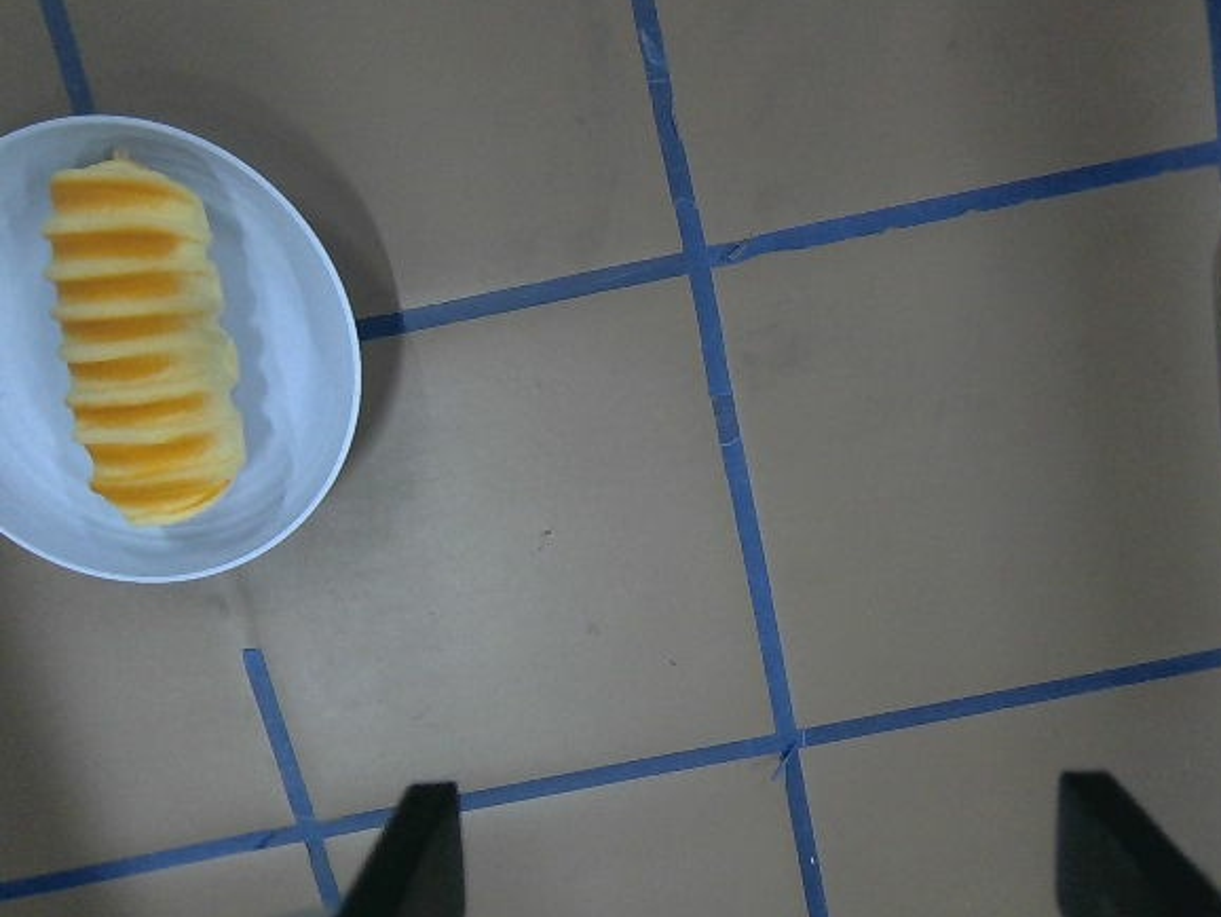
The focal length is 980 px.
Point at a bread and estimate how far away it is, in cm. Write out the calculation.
Location: (148, 351)
Edges: (116, 159), (175, 522)
Apparent size = √((175 − 116)² + (522 − 159)²) = 368 px
Physical size ≈ 15.0 cm
Depth = focal length × physical size ÷ apparent size = 980 × 15.0 ÷ 368 = 39.9 cm
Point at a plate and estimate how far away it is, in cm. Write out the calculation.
Location: (288, 313)
Edges: (180, 132), (180, 579)
Apparent size = 579 − 132 = 447 px
Physical size ≈ 19.4 cm
Depth = focal length × physical size ÷ apparent size = 980 × 19.4 ÷ 447 = 42.5 cm
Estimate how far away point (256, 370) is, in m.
0.443
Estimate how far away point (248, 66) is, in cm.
41.6
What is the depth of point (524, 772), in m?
0.490
